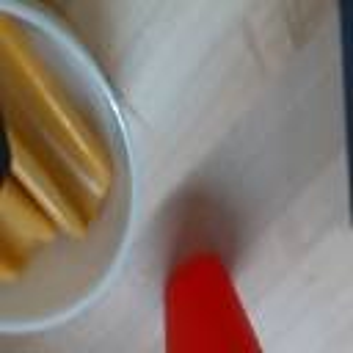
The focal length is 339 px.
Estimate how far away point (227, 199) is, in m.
0.233
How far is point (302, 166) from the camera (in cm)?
23.4
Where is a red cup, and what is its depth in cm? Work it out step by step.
Position in the image: (213, 310)
Edges: (166, 304), (241, 304)
Apparent size = 241 - 166 = 75 px
Real size ≈ 5.0 cm
Distance = focal length * real size / apparent size = 339 * 5.0 / 75 = 22.6 cm
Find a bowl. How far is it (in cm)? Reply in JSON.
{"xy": [117, 166], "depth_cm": 18.2}
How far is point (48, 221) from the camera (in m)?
0.189
